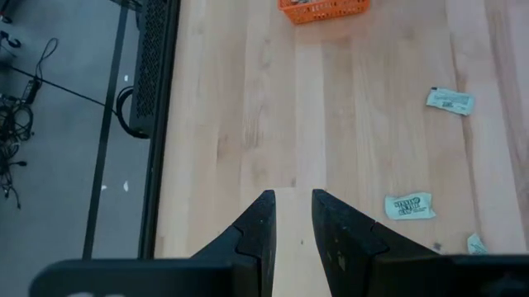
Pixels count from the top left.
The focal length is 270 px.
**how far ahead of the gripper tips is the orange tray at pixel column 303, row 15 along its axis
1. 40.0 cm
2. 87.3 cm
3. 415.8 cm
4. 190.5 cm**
1. 40.0 cm

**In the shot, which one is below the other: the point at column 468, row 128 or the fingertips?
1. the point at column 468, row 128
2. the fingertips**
2. the fingertips

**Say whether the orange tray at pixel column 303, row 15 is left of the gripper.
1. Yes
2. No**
2. No

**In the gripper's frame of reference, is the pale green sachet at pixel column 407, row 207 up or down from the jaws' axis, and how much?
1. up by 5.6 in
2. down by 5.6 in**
2. down by 5.6 in

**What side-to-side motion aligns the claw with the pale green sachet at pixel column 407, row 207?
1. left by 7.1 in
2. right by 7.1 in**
2. right by 7.1 in

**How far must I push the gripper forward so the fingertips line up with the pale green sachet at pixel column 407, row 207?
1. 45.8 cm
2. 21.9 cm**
2. 21.9 cm

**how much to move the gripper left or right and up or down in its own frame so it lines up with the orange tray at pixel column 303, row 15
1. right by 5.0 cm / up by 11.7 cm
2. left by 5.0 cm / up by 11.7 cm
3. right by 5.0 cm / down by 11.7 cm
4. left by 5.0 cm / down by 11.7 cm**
1. right by 5.0 cm / up by 11.7 cm

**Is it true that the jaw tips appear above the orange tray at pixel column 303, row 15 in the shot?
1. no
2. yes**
1. no

